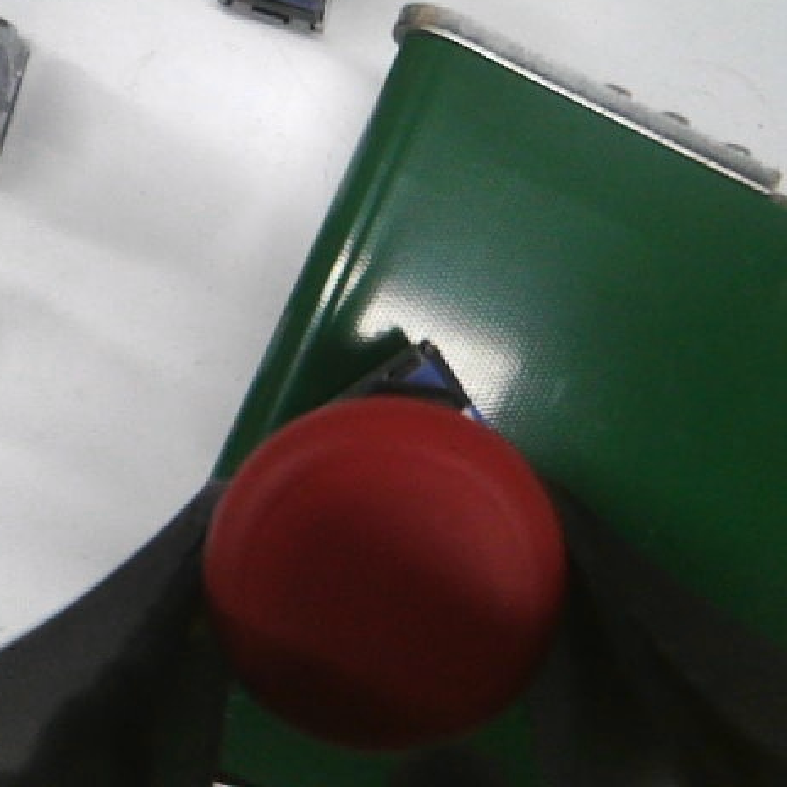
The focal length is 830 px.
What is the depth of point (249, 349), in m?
0.229
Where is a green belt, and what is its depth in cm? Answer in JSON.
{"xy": [652, 383], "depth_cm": 16.8}
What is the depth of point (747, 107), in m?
0.238
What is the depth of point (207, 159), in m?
0.225
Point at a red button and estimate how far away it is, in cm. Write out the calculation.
Pixel: (385, 567)
Endpoints: (290, 421), (481, 723)
Size in the image = √((481 - 290)² + (723 - 421)²) = 357 px
Real size ≈ 4.1 cm
Depth = focal length × real size / size in the image = 830 × 4.1 / 357 = 9.5 cm
